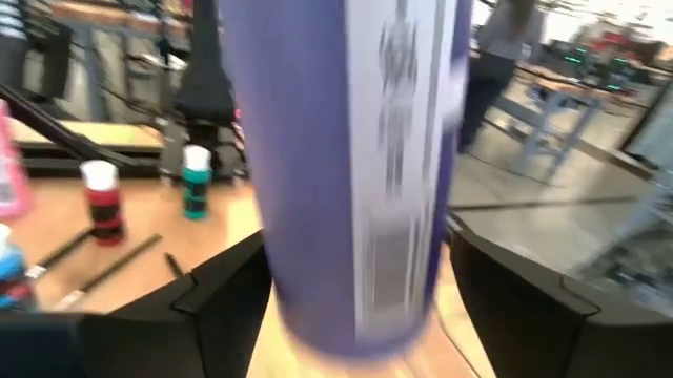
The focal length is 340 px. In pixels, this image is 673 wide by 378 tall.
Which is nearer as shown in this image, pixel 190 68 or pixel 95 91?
pixel 190 68

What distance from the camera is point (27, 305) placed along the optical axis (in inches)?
11.78

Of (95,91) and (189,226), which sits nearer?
(189,226)

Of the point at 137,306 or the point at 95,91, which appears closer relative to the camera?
the point at 137,306

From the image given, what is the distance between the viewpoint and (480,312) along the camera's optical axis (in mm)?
89

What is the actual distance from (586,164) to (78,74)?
15.584 ft

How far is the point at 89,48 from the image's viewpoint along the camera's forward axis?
1.442 m

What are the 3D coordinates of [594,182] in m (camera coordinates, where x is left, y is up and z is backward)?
(-2.583, 0.036, -3.371)

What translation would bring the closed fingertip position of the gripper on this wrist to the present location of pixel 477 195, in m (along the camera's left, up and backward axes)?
(-1.078, -0.058, -2.490)

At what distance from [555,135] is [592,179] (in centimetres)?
61.9

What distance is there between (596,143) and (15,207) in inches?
208.16

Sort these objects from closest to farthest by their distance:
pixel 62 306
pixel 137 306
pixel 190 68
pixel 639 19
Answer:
pixel 137 306 → pixel 62 306 → pixel 190 68 → pixel 639 19

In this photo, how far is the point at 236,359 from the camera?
7.7cm

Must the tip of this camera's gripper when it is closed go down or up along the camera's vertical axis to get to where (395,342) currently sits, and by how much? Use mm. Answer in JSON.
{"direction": "down", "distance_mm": 23}

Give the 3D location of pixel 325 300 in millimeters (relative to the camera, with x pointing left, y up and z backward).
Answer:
(2, -27, -81)

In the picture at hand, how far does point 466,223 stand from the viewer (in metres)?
2.238

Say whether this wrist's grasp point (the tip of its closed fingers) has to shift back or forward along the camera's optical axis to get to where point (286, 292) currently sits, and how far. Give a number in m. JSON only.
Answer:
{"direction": "back", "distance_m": 0.022}

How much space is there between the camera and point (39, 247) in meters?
0.376

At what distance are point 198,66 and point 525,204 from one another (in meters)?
2.765

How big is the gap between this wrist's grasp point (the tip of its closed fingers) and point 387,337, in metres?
0.030

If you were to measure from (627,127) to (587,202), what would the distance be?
6.641ft

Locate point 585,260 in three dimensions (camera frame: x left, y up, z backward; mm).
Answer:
(-1587, -478, -2149)

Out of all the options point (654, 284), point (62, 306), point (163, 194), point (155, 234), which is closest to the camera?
point (62, 306)

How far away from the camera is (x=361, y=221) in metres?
0.068

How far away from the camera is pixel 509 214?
245.9cm

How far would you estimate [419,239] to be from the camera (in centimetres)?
7.3

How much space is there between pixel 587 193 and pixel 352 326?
12.447 feet
